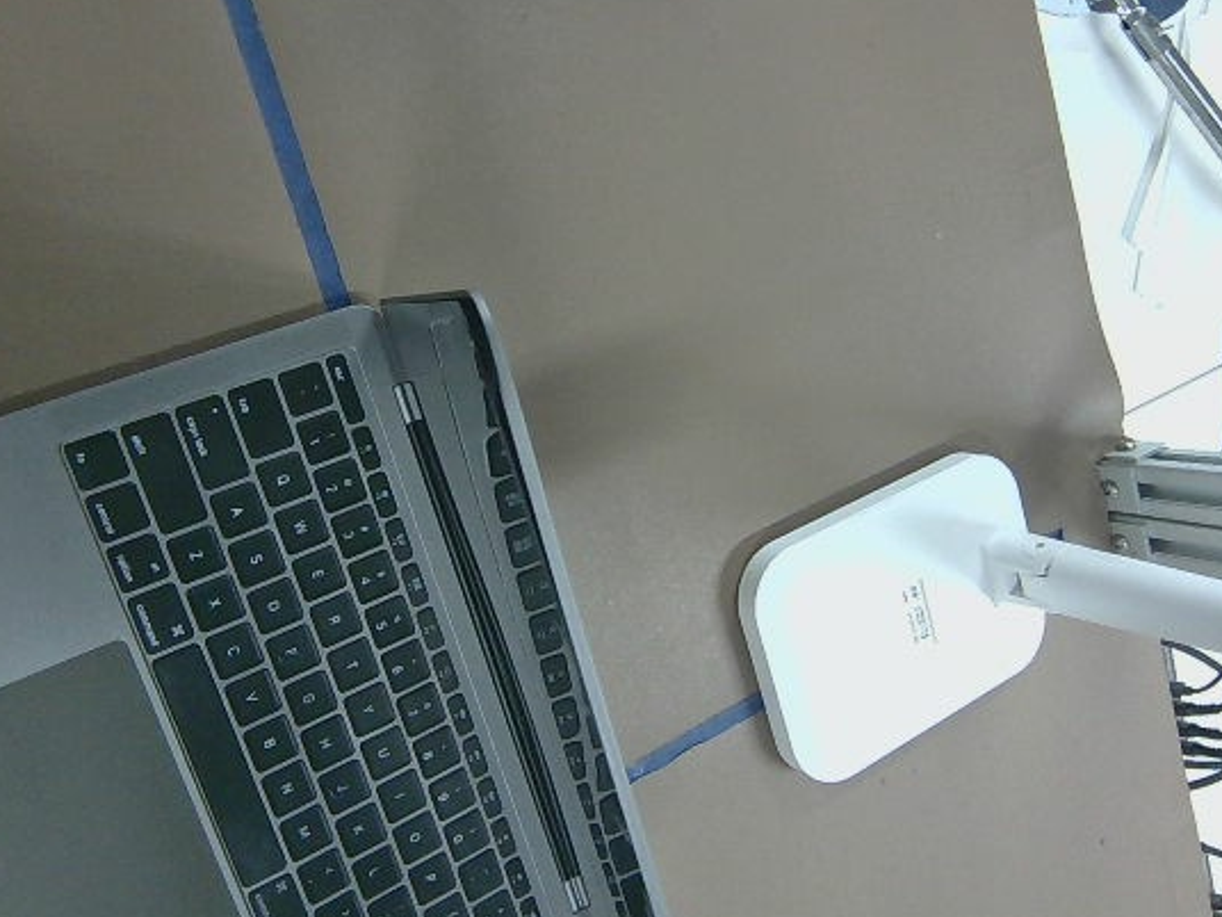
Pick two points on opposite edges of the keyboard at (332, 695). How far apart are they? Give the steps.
Real span ≈ 10.2 cm
Edges: (185, 751), (448, 653)
Span in pixels = √((448 − 185)² + (751 − 653)²) = 281 px
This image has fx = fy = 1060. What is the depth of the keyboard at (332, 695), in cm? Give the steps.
Distance = focal length × real span ÷ span in pixels = 1060 × 10.2 ÷ 281 = 38.5 cm
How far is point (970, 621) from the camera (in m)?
0.538
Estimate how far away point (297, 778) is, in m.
0.401
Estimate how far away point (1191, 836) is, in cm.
65.5
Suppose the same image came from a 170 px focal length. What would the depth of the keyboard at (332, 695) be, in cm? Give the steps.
Distance = focal length × real span ÷ span in pixels = 170 × 10.2 ÷ 281 = 6.2 cm
